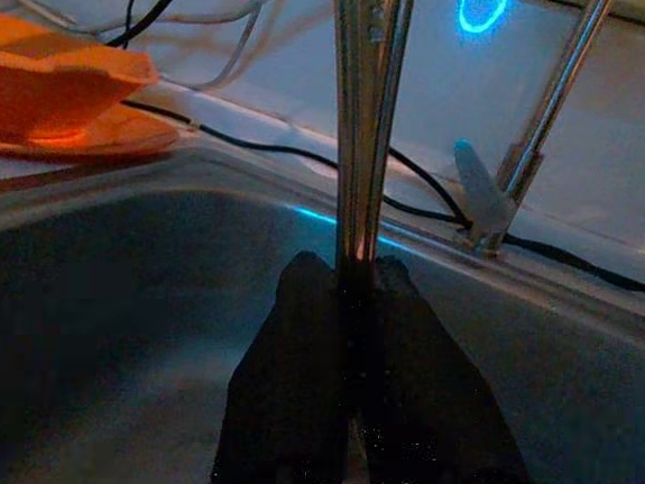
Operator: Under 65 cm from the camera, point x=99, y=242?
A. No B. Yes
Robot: B.
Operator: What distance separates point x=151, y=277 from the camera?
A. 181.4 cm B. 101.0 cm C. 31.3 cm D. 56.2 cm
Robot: C.
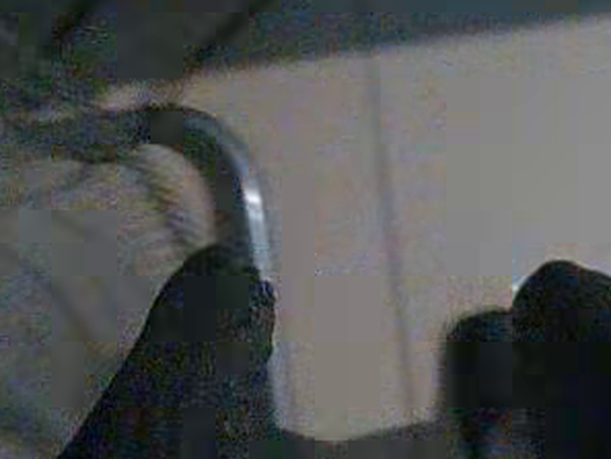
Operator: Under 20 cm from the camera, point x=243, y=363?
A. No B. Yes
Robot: B.
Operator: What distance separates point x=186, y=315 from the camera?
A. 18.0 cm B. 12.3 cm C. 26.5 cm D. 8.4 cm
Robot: D.
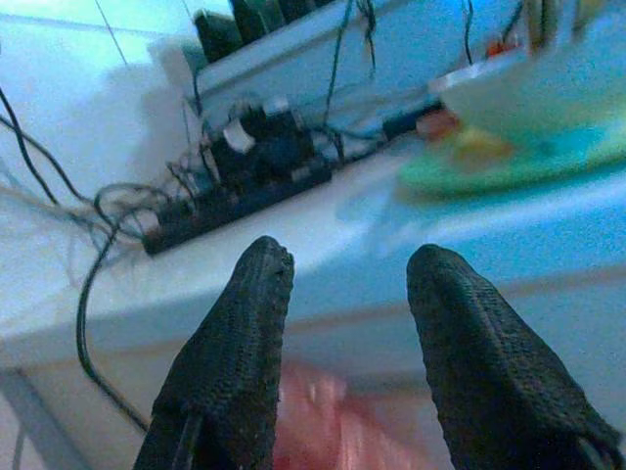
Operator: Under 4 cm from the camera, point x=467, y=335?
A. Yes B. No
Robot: B.
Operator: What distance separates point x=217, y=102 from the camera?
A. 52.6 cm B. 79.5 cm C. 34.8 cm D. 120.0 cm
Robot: B.
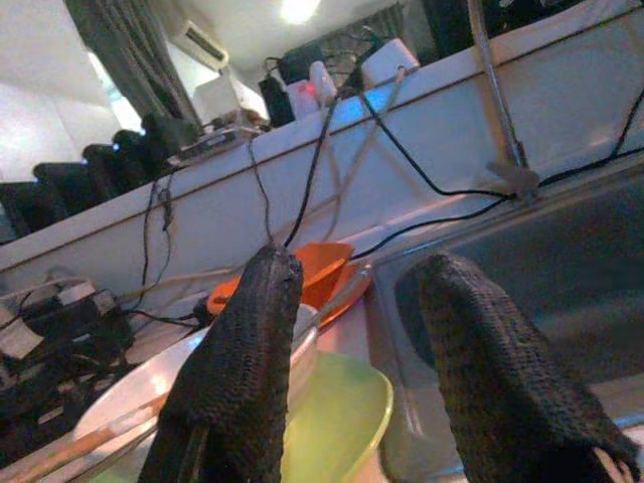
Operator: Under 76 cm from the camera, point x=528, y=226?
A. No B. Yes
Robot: B.
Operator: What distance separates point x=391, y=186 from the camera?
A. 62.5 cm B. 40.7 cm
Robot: A.
